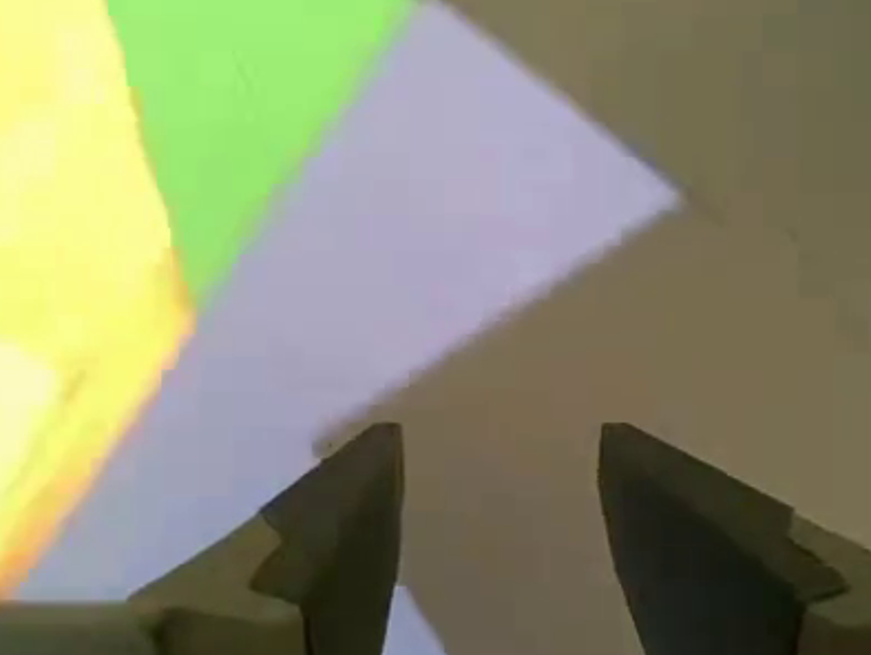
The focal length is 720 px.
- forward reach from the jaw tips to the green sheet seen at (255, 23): 110 millimeters
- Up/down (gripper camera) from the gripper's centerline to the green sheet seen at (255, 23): Up
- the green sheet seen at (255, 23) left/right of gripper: Left
